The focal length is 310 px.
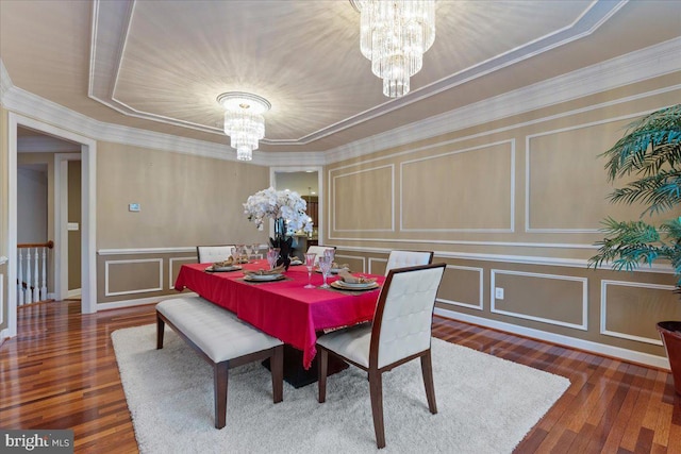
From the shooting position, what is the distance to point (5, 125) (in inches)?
118

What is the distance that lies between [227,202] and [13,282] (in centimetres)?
273

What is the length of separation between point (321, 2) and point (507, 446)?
263cm

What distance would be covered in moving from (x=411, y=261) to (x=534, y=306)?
4.79ft

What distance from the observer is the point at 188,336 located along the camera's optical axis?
2.03m

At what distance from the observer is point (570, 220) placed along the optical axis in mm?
2824

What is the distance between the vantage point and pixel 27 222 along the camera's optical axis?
5820 millimetres

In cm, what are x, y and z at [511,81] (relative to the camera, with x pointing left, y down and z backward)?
(-158, -135, -290)

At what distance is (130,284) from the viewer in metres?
4.32

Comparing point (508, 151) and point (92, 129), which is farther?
point (92, 129)

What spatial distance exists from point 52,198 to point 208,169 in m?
2.33

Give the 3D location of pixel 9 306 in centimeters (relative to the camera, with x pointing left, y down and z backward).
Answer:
(325, 78, -308)

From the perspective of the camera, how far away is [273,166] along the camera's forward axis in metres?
5.71

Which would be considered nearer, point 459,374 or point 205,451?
point 205,451

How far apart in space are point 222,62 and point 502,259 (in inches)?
127

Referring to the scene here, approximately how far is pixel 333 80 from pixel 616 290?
3.02 metres

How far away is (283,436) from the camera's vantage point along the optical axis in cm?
161

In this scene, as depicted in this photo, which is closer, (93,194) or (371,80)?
(371,80)

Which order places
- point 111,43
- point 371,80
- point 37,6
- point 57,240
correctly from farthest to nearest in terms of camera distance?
point 57,240 → point 371,80 → point 111,43 → point 37,6

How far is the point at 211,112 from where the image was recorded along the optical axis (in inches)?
145

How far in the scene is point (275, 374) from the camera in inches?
75.0

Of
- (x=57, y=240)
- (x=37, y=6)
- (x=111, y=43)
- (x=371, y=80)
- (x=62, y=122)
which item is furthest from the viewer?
(x=57, y=240)

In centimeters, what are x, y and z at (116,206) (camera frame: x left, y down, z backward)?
(303, -27, -424)
